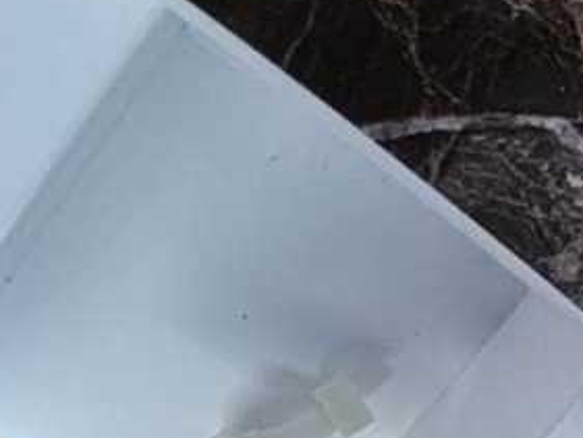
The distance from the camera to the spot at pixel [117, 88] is 11.2 cm.
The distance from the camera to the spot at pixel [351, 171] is 11.8 cm.
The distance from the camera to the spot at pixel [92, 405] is 12.5 cm.
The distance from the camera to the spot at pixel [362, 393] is 12.8 cm.
